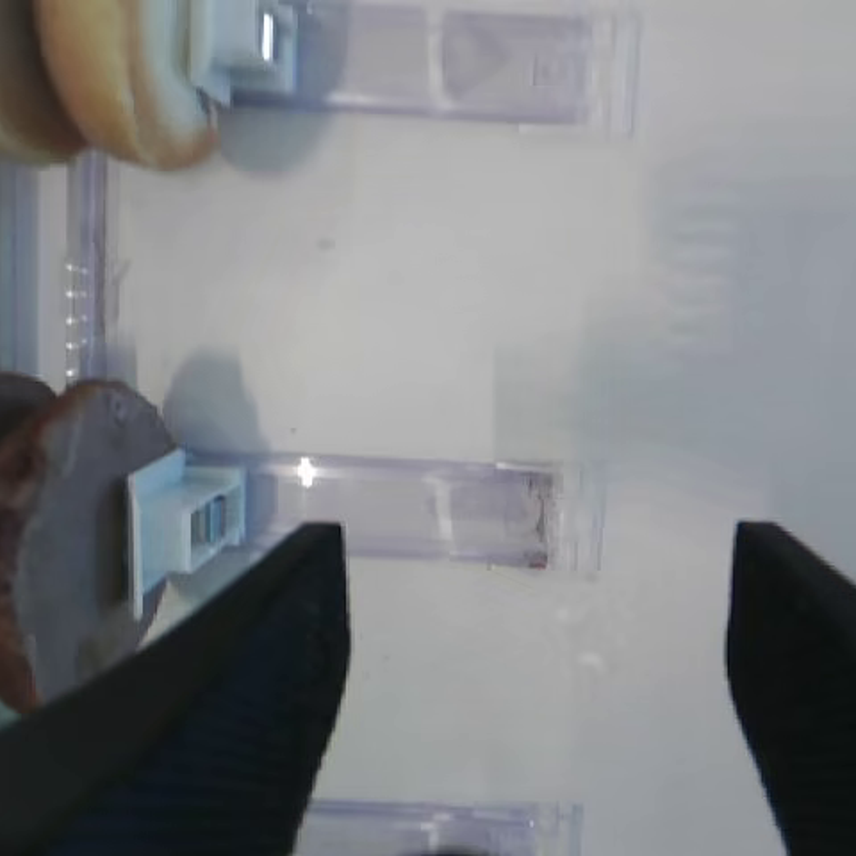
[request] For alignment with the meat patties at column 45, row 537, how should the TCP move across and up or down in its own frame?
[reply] Left 0.118 m, down 0.040 m.
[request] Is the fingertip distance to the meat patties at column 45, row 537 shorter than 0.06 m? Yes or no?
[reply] No.
